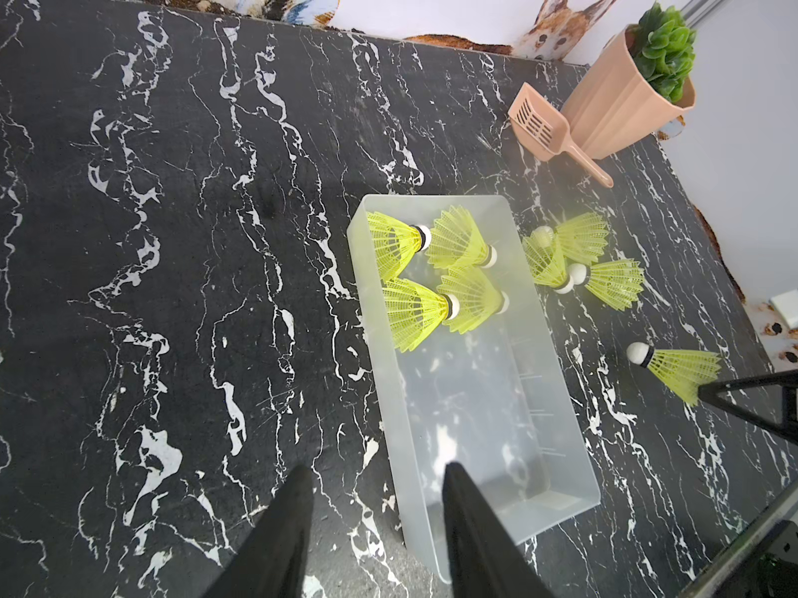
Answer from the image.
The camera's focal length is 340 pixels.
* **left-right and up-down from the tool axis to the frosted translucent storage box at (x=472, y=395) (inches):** right: 4; down: 6
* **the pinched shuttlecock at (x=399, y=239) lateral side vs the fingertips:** right
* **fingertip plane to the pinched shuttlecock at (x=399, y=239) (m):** 0.23
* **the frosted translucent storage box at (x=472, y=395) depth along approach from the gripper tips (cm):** 20
